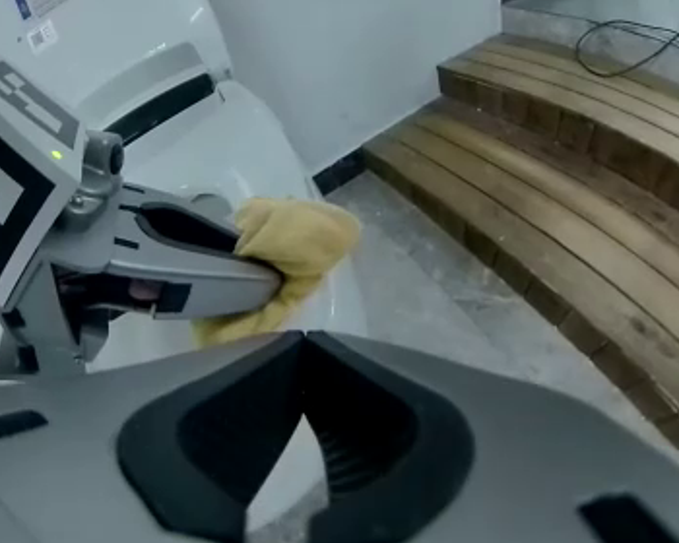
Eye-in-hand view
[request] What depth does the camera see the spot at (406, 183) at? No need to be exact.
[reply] about 70 cm
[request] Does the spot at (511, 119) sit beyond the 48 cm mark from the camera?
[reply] yes
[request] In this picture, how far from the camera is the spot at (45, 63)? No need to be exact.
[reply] about 23 cm
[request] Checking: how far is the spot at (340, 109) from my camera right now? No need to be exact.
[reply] about 69 cm
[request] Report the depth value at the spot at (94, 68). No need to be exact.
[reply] about 28 cm
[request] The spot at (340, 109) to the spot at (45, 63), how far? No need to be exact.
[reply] about 66 cm
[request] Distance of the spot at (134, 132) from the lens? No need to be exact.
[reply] about 31 cm
